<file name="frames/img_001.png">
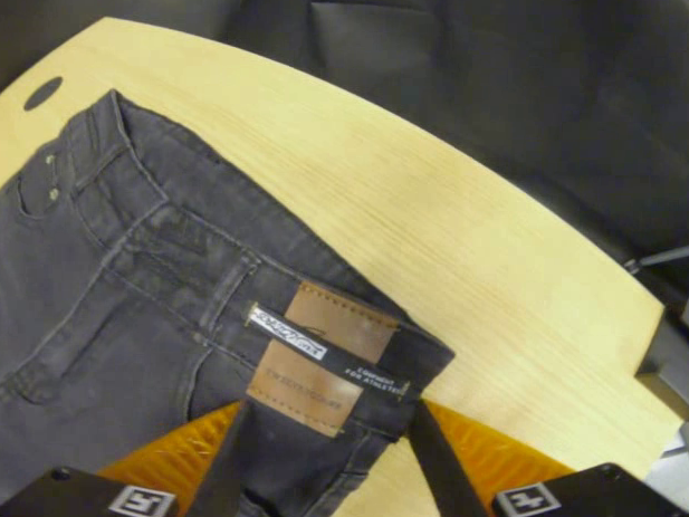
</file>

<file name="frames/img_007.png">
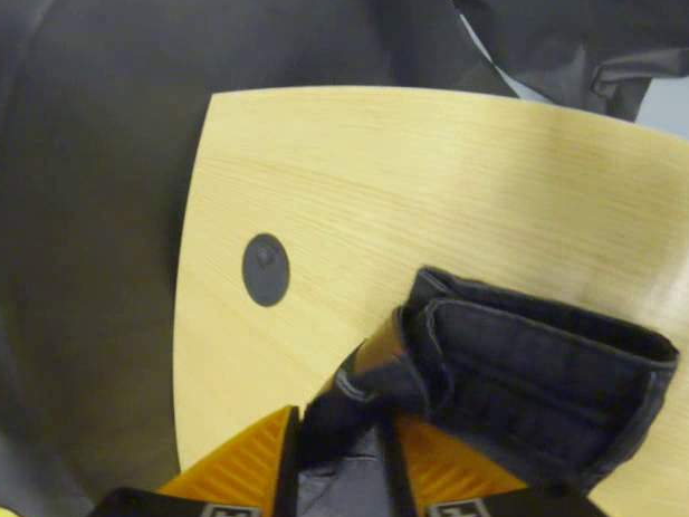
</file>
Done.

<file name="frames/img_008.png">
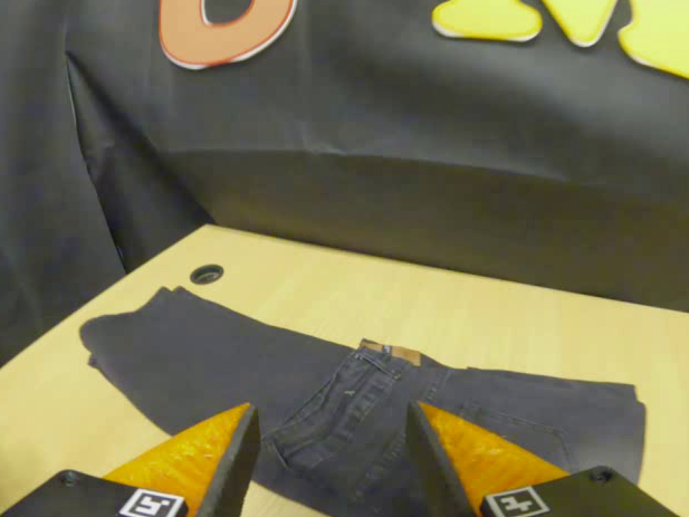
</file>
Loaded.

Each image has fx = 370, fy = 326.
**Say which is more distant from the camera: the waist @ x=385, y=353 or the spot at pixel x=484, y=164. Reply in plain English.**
Of the waist @ x=385, y=353 and the spot at pixel x=484, y=164, the one with the larger depth is the spot at pixel x=484, y=164.

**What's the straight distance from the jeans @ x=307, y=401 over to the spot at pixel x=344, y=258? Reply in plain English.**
The distance separating the jeans @ x=307, y=401 and the spot at pixel x=344, y=258 is roughly 0.315 metres.

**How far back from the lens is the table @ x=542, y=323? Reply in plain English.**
Along the camera's viewing axis, the table @ x=542, y=323 is 0.396 metres out.

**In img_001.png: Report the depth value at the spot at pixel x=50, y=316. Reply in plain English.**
The distance from the camera to the spot at pixel x=50, y=316 comes out to 0.146 metres.

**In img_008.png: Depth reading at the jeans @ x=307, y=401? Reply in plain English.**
Relative to the camera, the jeans @ x=307, y=401 sit at a depth of 0.290 metres.

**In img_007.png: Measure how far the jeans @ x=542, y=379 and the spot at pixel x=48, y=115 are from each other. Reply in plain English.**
The spot at pixel x=48, y=115 lies at a distance from the jeans @ x=542, y=379 of about 0.335 metres.

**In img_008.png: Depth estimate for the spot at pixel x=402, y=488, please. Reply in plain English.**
The camera depth at the spot at pixel x=402, y=488 is 0.198 metres.

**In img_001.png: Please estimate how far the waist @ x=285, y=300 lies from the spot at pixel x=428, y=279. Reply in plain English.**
Straight-line distance, the waist @ x=285, y=300 to the spot at pixel x=428, y=279: 0.064 metres.

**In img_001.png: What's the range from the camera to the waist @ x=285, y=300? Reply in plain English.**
The depth of the waist @ x=285, y=300 is 0.149 metres.

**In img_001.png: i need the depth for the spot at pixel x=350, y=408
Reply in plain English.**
The spot at pixel x=350, y=408 has a depth from the camera of 0.132 metres.

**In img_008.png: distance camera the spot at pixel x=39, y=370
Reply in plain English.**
The camera sees the spot at pixel x=39, y=370 at a depth of 0.340 metres.

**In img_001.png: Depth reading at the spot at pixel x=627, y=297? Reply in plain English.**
The range from the camera to the spot at pixel x=627, y=297 is 0.154 metres.

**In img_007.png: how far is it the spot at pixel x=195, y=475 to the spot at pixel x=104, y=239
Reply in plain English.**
A straight line from the spot at pixel x=195, y=475 to the spot at pixel x=104, y=239 would be 0.241 metres long.

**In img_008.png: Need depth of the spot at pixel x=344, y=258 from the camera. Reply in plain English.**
Seen from the camera, the spot at pixel x=344, y=258 lies at a depth of 0.570 metres.

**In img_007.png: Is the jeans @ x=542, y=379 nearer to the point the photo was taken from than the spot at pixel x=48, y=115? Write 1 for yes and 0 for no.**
1

